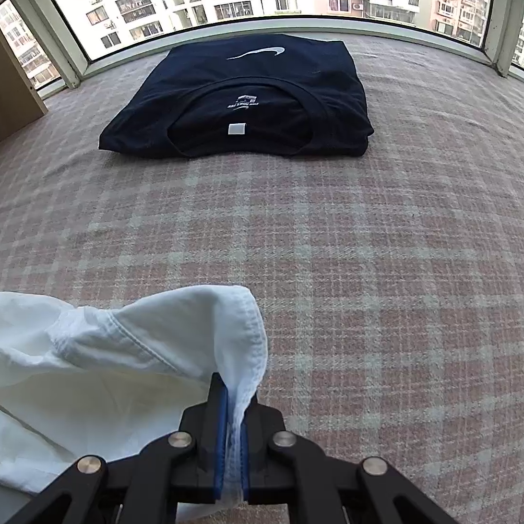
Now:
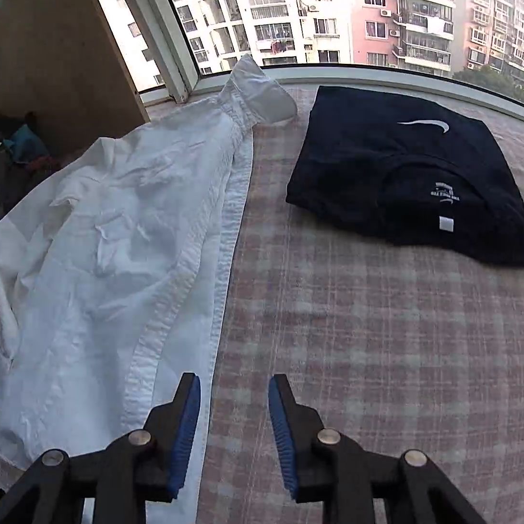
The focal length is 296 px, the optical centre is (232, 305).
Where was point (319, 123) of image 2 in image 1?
[151, 77]
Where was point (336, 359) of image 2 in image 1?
[107, 265]
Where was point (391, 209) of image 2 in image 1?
[182, 130]
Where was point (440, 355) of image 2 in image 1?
[208, 250]
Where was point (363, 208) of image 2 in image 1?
[158, 136]
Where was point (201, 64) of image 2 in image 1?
[91, 51]
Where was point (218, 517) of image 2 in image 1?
hidden
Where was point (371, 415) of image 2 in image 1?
hidden
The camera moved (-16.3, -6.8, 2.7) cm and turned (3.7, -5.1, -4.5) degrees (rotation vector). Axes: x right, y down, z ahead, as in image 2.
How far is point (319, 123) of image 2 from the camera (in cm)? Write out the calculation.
Same point in image 1: (151, 77)
Lens distortion: too large to triangulate
Depth by eye ≈ 30.0 cm
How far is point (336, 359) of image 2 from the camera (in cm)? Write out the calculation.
Same point in image 1: (107, 265)
Lens distortion: too large to triangulate
Depth by eye ≈ 21.8 cm
